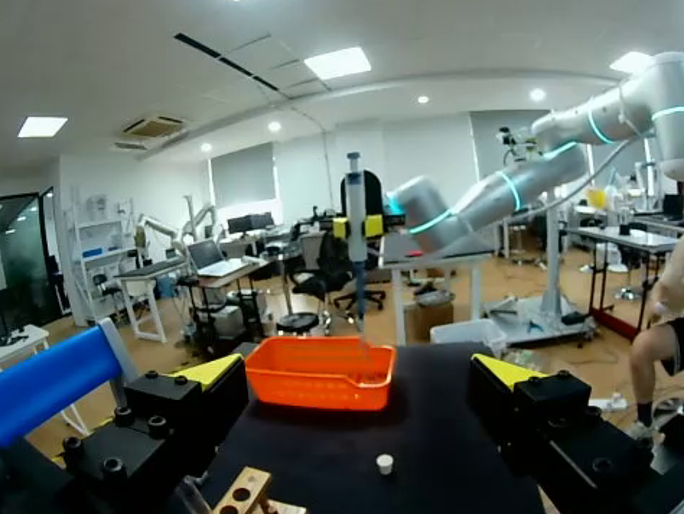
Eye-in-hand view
How much depth separates the surface at column 322, row 98 from the surface at column 172, row 181?
A) 35.2 feet
B) 18.6 feet
C) 5.2 feet
D) 9.9 feet
C)
How much depth separates the surface at column 537, row 279 from the surface at column 150, row 314?
A) 7.3 feet
B) 3.6 feet
C) 1.7 feet
C)
How much depth separates the surface at column 616, row 212 from the surface at column 295, row 133?
A) 4.6 feet
B) 1.5 feet
C) 2.6 feet
D) 8.1 feet
D)
How much is the distance from the surface at column 322, row 98 to the surface at column 295, row 133?
A) 20.6 feet
B) 40.0 feet
C) 5.5 feet
D) 10.6 feet
C)
Can you estimate how far the surface at column 384, row 282 is from the surface at column 172, row 181?
A) 14.5 feet
B) 30.7 feet
A)
Could you estimate how far the surface at column 384, row 282 is from the camera?
A) 6.6 feet
B) 13.4 feet
B)
What's the length of the vector from the surface at column 150, row 314 to the surface at column 616, row 212?
A) 20.9 feet
B) 70.9 feet
C) 130.7 feet
D) 38.5 feet
A)
